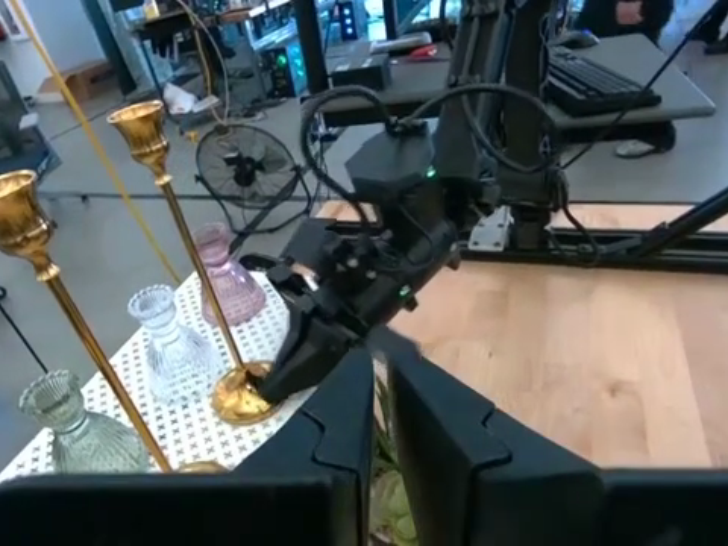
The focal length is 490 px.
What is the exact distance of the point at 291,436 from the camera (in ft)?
0.216

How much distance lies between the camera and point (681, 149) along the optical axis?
2724 mm

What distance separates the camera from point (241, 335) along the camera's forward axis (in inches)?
18.48

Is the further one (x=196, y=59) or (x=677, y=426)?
(x=196, y=59)

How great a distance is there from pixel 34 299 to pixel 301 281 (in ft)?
8.652

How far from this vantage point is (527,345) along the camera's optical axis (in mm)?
597

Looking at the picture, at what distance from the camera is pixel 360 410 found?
0.075m

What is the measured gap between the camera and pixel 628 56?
118.3 centimetres

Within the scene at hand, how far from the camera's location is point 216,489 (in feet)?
0.111

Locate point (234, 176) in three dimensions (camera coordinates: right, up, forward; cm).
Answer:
(-70.2, 51.9, 261.0)

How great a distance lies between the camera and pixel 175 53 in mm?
4462

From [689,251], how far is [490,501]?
2.468 feet

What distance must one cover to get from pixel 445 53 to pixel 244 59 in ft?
12.856

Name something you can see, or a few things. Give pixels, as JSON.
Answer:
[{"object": "clear vase", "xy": [167, 348]}]

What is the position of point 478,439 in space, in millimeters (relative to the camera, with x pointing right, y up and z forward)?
(15, -22, 66)

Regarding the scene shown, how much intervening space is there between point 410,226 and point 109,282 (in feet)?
8.264

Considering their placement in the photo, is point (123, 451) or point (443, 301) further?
point (443, 301)

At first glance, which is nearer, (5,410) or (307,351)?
(307,351)
